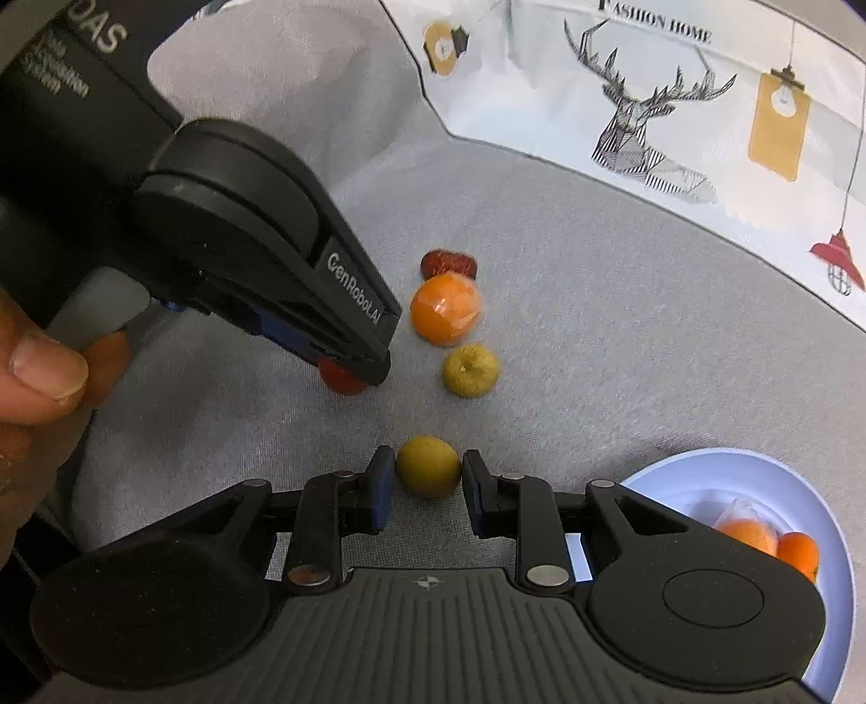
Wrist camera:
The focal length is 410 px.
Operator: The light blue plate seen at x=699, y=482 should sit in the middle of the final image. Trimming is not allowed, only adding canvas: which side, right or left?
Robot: right
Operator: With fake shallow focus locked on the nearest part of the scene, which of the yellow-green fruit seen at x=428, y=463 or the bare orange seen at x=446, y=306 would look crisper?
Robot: the yellow-green fruit
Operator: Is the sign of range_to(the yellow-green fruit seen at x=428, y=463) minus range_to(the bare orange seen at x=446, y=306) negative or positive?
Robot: negative
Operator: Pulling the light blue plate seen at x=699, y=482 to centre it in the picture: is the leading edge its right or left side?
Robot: left
